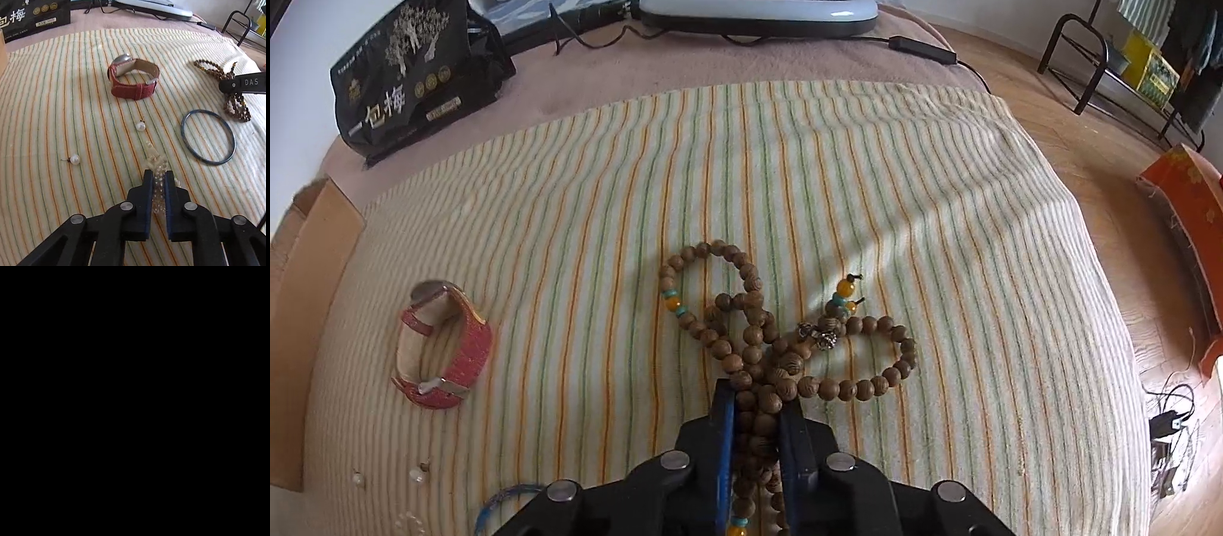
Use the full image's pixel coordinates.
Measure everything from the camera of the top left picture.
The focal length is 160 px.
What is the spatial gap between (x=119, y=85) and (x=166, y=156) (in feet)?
0.278

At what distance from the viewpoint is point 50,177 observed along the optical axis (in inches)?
4.59

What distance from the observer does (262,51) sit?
151.9cm

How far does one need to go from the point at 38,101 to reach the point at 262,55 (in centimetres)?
243.7

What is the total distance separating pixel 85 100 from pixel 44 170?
82 millimetres

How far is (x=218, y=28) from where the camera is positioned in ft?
4.944

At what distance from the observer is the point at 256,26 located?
1138mm

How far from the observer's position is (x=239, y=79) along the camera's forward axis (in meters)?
0.132

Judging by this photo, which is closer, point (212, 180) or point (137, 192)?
point (137, 192)

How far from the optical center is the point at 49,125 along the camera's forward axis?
0.140 metres

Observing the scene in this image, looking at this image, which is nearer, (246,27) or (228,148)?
(228,148)

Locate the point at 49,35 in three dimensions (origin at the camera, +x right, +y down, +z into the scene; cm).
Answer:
(-17.6, -19.1, 24.4)

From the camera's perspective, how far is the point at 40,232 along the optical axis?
0.299ft

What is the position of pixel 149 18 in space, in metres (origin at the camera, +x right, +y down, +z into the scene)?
(0.031, -0.302, 0.340)

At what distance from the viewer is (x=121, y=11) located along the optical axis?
352 millimetres

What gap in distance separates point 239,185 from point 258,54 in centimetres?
217.5

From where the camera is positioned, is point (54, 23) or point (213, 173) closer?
point (213, 173)
